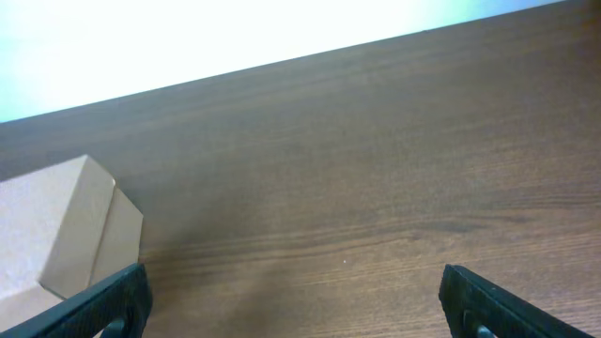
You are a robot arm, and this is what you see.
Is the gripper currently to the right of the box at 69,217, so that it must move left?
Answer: Yes.
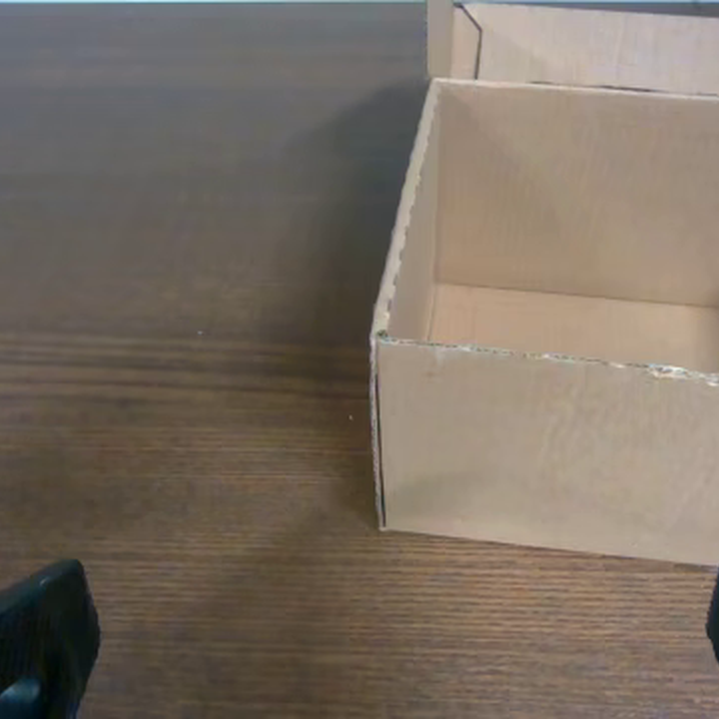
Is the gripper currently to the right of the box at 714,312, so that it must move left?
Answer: No.
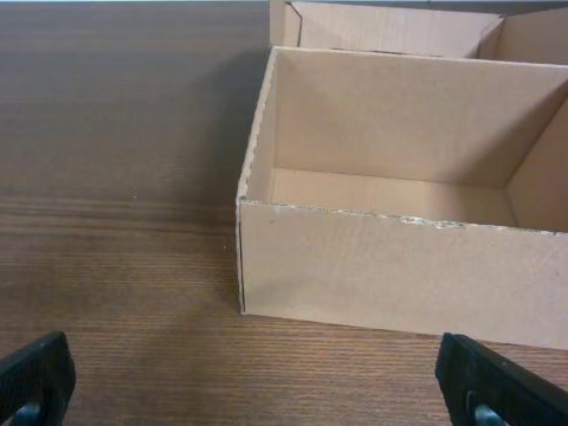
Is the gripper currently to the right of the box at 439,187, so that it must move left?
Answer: No.
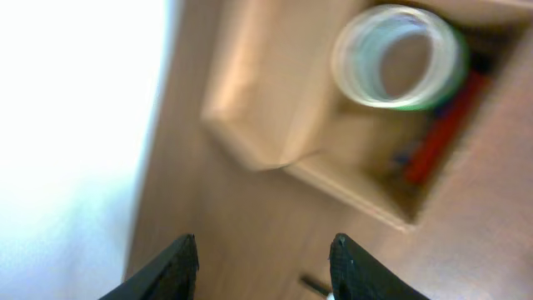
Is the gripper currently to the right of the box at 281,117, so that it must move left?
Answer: No.
